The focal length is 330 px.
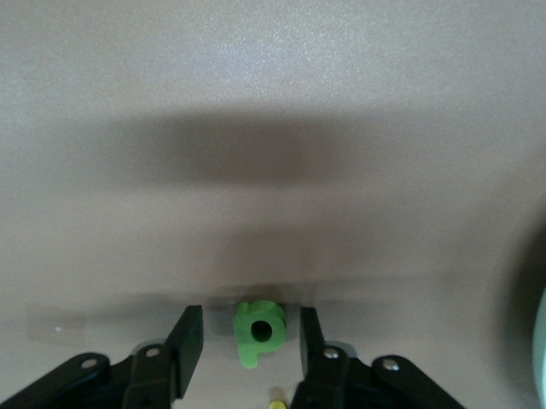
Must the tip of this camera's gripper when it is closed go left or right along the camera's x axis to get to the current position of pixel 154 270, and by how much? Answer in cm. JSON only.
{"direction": "left", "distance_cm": 4.6}

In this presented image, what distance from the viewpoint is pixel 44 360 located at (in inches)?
6.77

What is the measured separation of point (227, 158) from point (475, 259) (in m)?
0.119

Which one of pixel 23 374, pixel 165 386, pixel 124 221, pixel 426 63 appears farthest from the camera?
pixel 23 374

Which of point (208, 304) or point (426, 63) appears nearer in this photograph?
point (426, 63)

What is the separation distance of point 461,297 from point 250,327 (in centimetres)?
9.9

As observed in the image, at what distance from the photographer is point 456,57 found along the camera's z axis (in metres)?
0.125

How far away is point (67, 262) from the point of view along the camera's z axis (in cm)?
15.5

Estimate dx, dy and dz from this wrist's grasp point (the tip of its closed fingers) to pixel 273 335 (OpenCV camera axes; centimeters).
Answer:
(1.0, 0.1, -1.0)

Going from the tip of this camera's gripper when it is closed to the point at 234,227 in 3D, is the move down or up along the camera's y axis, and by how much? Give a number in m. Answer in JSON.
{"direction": "up", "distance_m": 0.050}

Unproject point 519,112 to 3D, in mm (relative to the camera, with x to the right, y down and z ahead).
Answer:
(97, -37, 130)

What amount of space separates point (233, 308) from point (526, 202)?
139 mm

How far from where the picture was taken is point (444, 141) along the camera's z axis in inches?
5.27

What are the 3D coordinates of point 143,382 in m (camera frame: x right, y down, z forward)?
(-0.039, 0.053, 0.098)

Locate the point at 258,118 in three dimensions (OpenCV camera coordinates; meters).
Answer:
(-0.007, -0.036, 0.134)

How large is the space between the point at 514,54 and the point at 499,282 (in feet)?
0.319

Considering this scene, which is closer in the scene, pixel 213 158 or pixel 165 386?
pixel 165 386

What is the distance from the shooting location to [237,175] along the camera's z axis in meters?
0.141

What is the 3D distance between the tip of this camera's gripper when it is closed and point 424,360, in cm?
8.8

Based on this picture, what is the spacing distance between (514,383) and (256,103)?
186mm

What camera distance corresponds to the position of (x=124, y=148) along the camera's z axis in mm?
139

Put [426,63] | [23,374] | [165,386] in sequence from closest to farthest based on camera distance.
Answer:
1. [165,386]
2. [426,63]
3. [23,374]

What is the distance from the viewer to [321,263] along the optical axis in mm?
151

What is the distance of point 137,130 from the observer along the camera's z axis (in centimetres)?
13.6

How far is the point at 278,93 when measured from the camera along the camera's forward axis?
131mm

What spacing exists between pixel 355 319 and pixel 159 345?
9.0 cm
